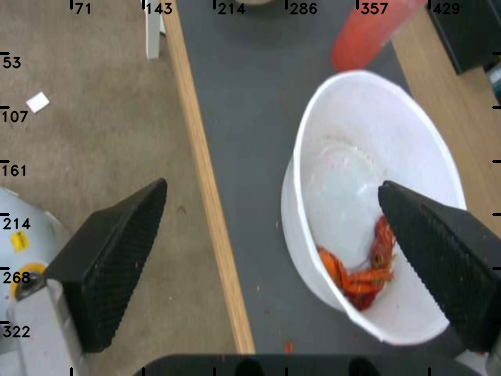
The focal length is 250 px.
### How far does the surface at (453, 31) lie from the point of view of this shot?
The camera is separated from the surface at (453, 31) by 52.4 cm.

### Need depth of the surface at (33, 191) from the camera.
In camera coordinates, the surface at (33, 191) has a depth of 95.1 cm.

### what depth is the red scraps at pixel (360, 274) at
The camera sees the red scraps at pixel (360, 274) at a depth of 33.6 cm.

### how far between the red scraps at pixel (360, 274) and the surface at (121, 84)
As the crow flies, the red scraps at pixel (360, 274) to the surface at (121, 84) is 115.8 cm.

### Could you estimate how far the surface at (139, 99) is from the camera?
The image puts the surface at (139, 99) at a depth of 113.9 cm.

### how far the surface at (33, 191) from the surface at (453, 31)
The real-world distance between the surface at (33, 191) and the surface at (453, 31) is approximately 134.4 cm.

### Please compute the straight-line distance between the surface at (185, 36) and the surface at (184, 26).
The distance of the surface at (185, 36) from the surface at (184, 26) is about 1.1 cm.

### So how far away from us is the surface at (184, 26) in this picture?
The image puts the surface at (184, 26) at a depth of 35.5 cm.

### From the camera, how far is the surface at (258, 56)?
Along the camera's viewing axis, the surface at (258, 56) is 37.9 cm out.

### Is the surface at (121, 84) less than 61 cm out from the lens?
nope

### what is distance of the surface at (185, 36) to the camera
Relative to the camera, the surface at (185, 36) sits at a depth of 35.3 cm.

